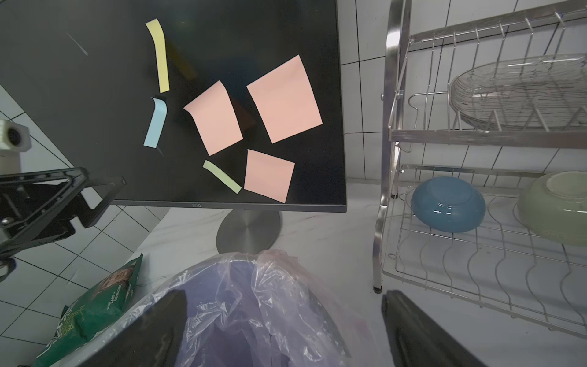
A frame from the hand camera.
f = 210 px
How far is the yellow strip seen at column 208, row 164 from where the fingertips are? The Euclidean distance from the gripper fingertips to the yellow strip seen at column 208, row 164 is 314 millimeters.
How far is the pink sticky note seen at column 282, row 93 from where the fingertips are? The Euclidean distance from the gripper fingertips to the pink sticky note seen at column 282, row 93 is 229 millimeters.
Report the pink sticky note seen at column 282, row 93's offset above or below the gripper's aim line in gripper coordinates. The up/down move of the end effector in its own frame that lines it up with the pink sticky note seen at column 282, row 93 is 67 millimeters up.
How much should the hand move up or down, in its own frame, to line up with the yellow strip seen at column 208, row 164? The up/down offset of the yellow strip seen at column 208, row 164 from the tool axis, in the end effector's frame, is 47 millimeters down.
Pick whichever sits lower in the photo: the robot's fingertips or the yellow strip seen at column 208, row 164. The robot's fingertips are lower in the photo.
